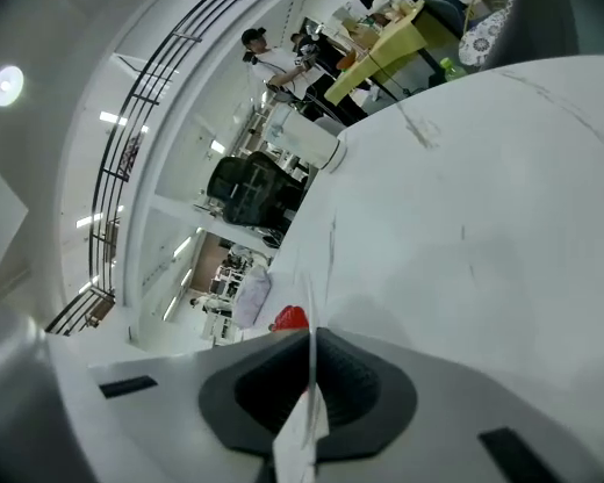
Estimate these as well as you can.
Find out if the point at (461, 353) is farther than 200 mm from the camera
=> No.
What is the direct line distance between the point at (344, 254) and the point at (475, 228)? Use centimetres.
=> 15.2 cm
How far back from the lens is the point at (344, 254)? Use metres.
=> I'd say 0.225 m.
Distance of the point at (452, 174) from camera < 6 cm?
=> No.
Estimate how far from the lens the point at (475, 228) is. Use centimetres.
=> It's roughly 8.9 cm from the lens.
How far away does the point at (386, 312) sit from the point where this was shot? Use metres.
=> Roughly 0.133 m.
